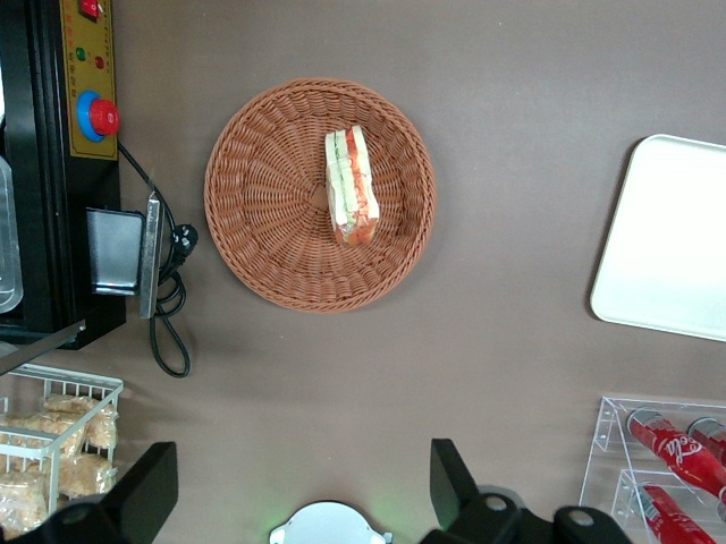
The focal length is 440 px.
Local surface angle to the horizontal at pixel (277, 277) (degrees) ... 48°
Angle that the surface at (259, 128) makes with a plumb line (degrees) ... 47°
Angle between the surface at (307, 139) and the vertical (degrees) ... 90°
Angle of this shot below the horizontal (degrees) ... 79°
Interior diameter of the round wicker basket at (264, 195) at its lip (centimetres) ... 27.1 cm
